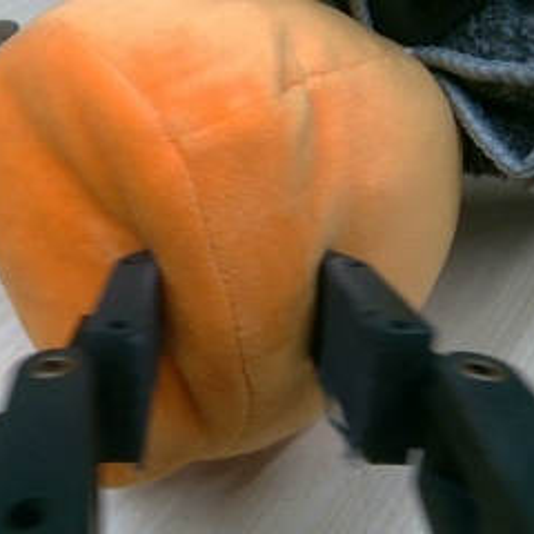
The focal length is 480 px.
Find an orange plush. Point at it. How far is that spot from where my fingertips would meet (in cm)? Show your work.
Where the fingertips would meet: pixel (241, 275), depth ≈ 11.2 cm
Orange plush: pixel (216, 132), depth ≈ 9.5 cm
Ahead = object depth − fingertip depth = 9.5 − 11.2 = -1.7 cm
Right of the fingertips ≈ -0.6 cm
Down from the fingertips ≈ -2.9 cm
Total distance = √(ahead² + right² + down²) = √((-1.7)² + (-0.6)² + (-2.9)²) = 3.4 cm
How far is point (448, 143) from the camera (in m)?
0.124
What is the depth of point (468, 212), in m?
0.187
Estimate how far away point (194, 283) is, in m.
0.088
